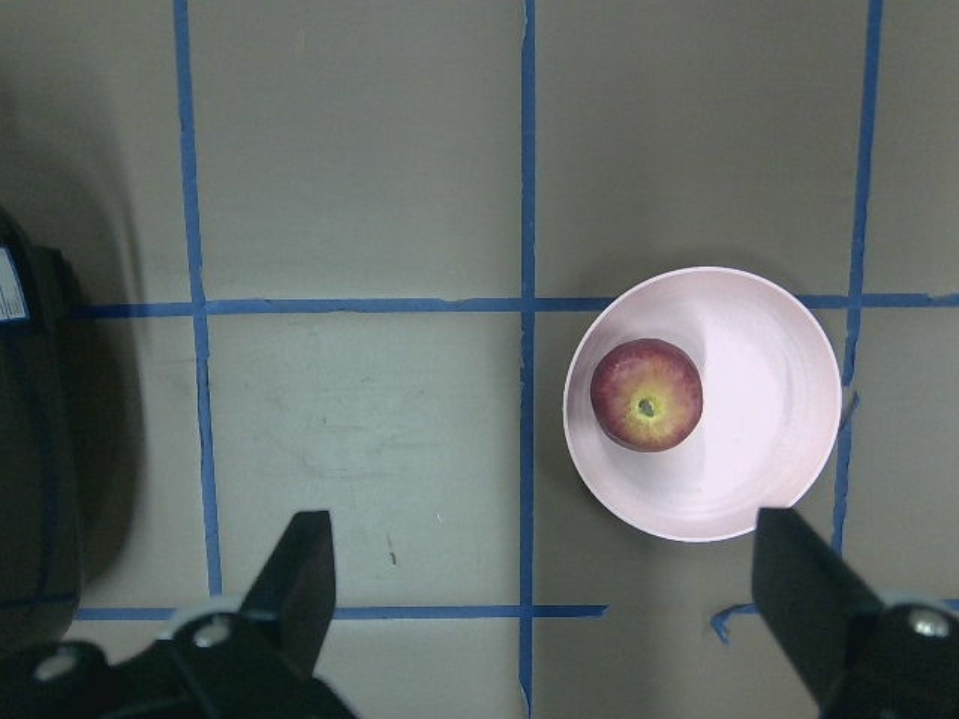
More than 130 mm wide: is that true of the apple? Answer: No
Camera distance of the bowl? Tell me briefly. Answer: Estimated at 518 mm.
